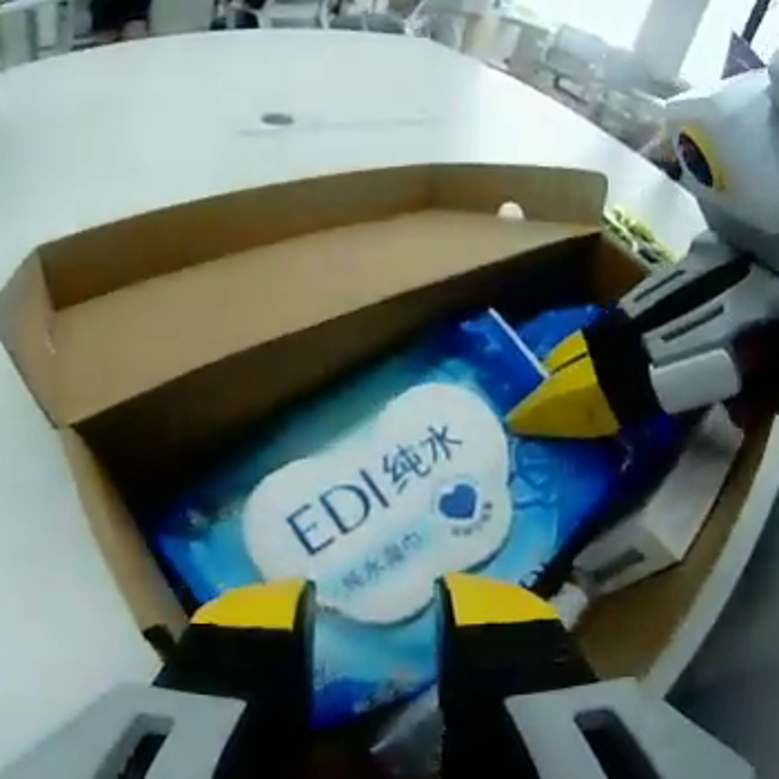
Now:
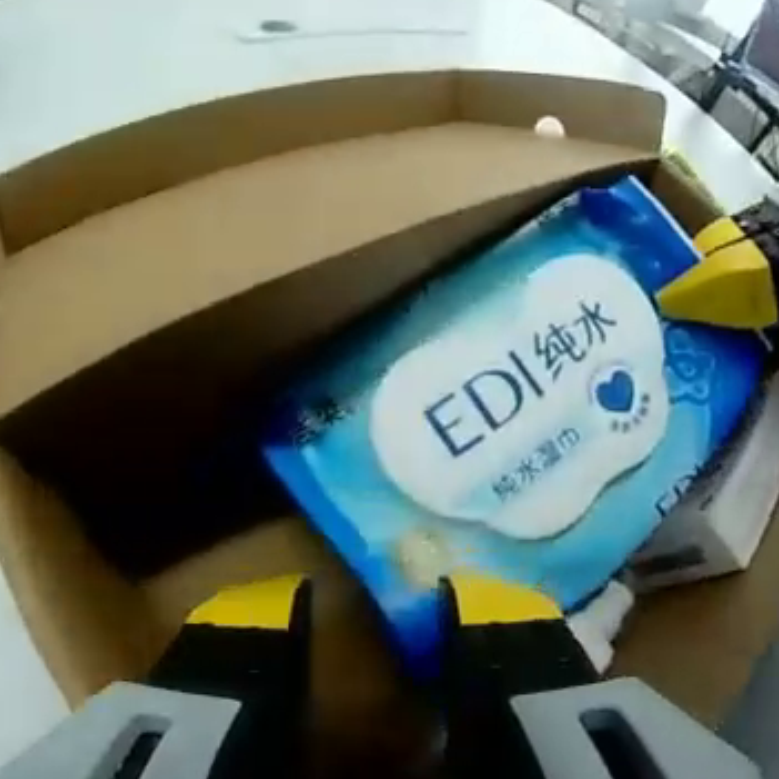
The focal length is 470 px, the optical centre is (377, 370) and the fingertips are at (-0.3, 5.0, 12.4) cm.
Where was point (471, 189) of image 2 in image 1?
[433, 269]
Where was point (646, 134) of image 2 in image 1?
[591, 212]
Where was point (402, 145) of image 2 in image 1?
[384, 233]
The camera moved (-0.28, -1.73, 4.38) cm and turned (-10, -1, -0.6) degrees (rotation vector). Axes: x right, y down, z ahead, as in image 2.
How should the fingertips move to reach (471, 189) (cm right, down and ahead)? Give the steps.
Same point in image 1: (433, 269)
Lens distortion: too large to triangulate
Depth ≈ 14.2 cm
Right of the camera ≈ 3.1 cm
Down from the camera ≈ -5.9 cm
Offset = (right, down, depth) − fingertips = (3.1, -5.9, 14.2) − (-0.3, 5.0, 12.4) = (3.4, -10.9, 1.8) cm
Is that point where the fingertips would close? no
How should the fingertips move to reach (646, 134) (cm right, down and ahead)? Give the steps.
Same point in image 1: (591, 212)
Lens distortion: too large to triangulate
Depth ≈ 19.7 cm
Right of the camera ≈ 14.4 cm
Down from the camera ≈ -12.6 cm
Offset = (right, down, depth) − fingertips = (14.4, -12.6, 19.7) − (-0.3, 5.0, 12.4) = (14.7, -17.6, 7.3) cm
Is that point where the fingertips would close? no
